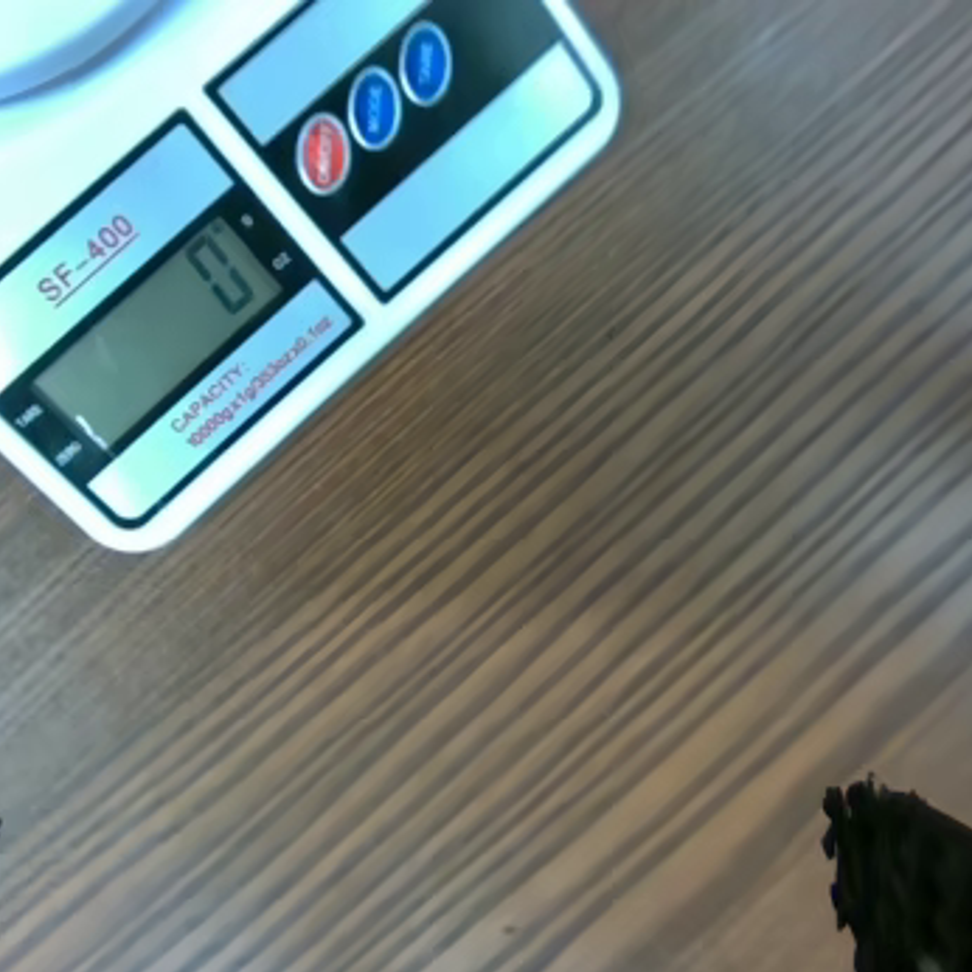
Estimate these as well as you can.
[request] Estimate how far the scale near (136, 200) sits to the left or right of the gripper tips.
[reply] 59 millimetres left
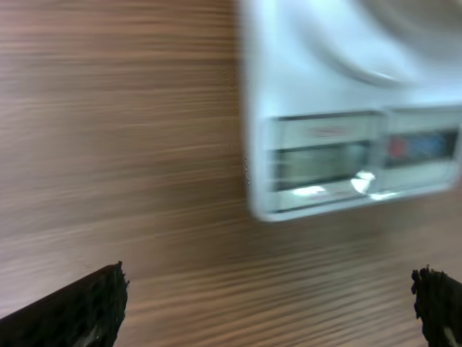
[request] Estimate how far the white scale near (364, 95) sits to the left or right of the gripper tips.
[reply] 48 millimetres right
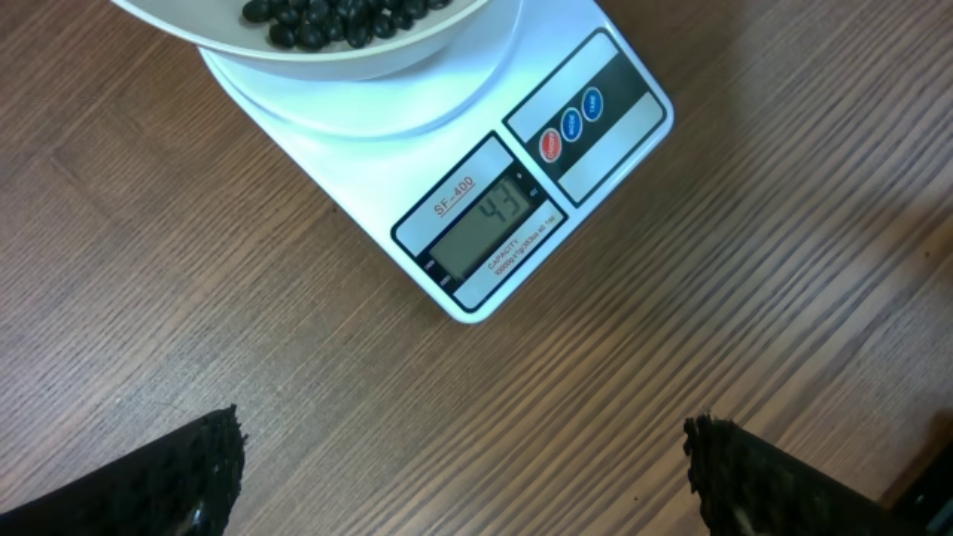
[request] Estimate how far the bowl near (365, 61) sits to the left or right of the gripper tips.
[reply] 32 millimetres left
